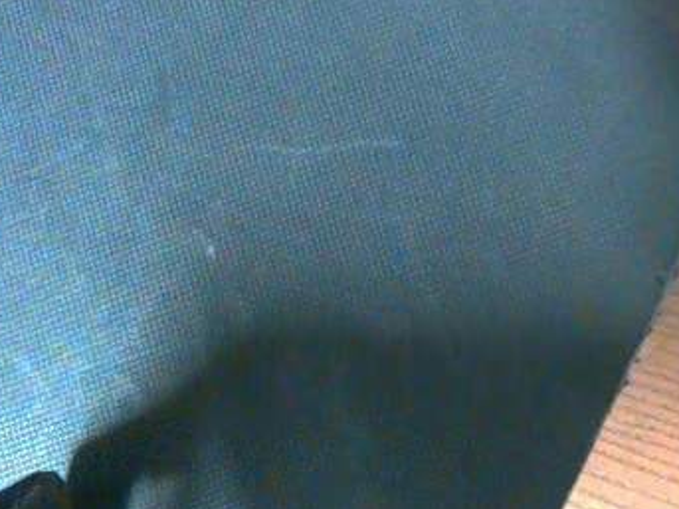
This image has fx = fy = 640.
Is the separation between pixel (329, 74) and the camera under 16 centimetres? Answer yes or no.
yes
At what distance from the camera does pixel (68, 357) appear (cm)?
Maybe 10.4 centimetres.
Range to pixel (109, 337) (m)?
0.104 metres or so.
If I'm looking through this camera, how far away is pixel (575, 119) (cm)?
Roughly 10.2 centimetres.
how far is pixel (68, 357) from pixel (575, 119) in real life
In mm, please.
Somewhere around 90 millimetres.
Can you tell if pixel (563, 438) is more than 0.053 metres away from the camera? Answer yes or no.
yes
